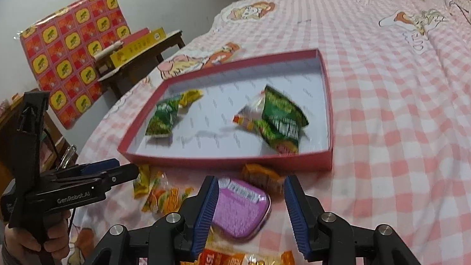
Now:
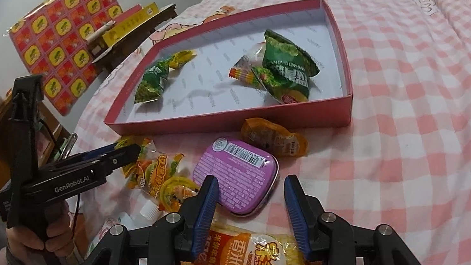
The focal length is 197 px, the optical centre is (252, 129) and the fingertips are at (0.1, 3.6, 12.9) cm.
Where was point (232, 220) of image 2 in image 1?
[231, 243]
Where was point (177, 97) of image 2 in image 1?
[185, 135]
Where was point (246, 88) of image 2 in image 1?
[247, 134]
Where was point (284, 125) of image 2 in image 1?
[276, 171]
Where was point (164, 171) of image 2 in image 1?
[176, 200]
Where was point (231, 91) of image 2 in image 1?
[234, 136]
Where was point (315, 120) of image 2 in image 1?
[302, 167]
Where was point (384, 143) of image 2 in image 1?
[359, 186]
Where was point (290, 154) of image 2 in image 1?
[280, 194]
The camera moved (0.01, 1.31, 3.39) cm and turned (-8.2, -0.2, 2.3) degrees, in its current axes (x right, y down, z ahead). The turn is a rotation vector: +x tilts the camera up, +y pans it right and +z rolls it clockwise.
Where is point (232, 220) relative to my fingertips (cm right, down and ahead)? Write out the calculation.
Same point in image 1: (231, 243)
Lens distortion: too large to triangulate
Depth ~ 12.1 cm
Right of the camera ~ -1.3 cm
Down from the camera ~ 6.0 cm
Offset = (right, down, depth) - fingertips = (-1.3, 6.0, 12.1) - (0.1, 3.6, 12.9) = (-1.4, 2.4, -0.8) cm
Between the fingers? no
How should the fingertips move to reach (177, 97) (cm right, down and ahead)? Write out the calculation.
Same point in image 1: (185, 135)
Lens distortion: too large to triangulate
Depth ~ 22.3 cm
Right of the camera ~ -9.1 cm
Down from the camera ~ -3.9 cm
Offset = (right, down, depth) - fingertips = (-9.1, -3.9, 22.3) - (0.1, 3.6, 12.9) = (-9.2, -7.5, 9.4) cm
Between the fingers? no
